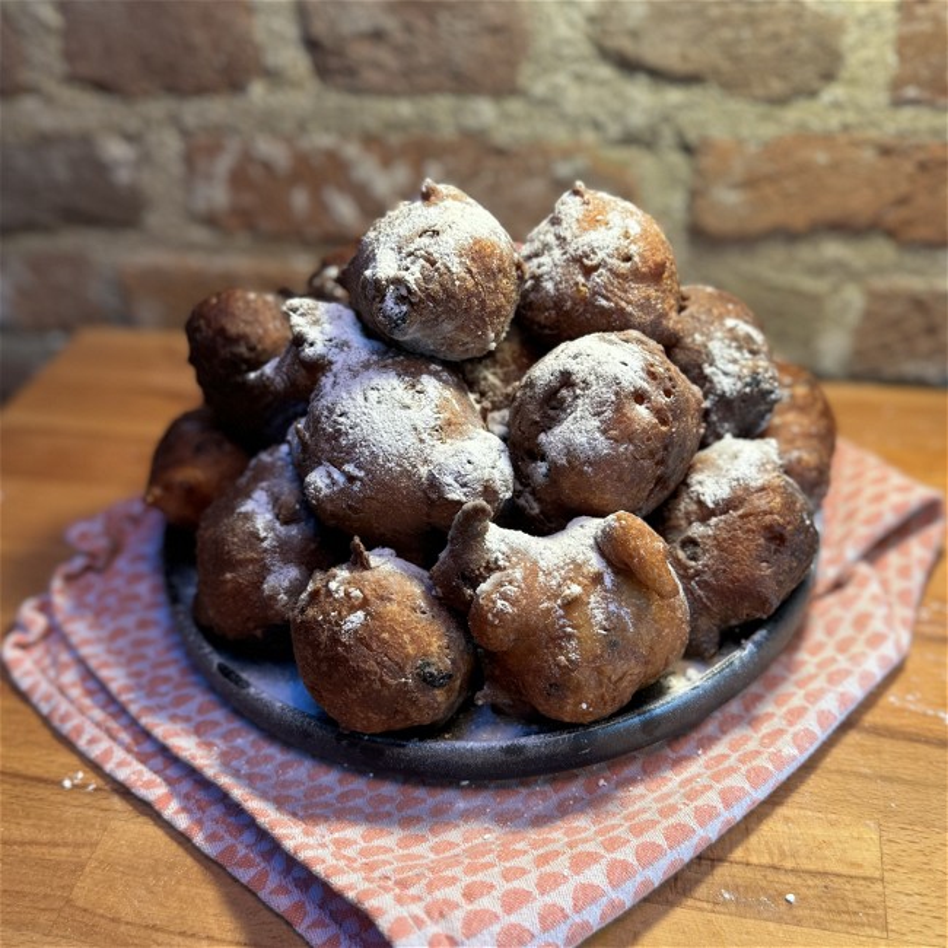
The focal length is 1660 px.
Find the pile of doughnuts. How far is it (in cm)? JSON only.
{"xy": [490, 467], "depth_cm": 55.1}
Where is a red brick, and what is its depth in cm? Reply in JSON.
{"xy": [381, 180], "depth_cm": 90.6}
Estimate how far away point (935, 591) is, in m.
0.679
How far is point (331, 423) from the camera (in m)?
0.563
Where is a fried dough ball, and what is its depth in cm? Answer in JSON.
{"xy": [566, 611], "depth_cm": 53.2}
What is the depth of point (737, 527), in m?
0.571
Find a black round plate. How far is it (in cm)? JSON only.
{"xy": [471, 727], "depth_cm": 55.5}
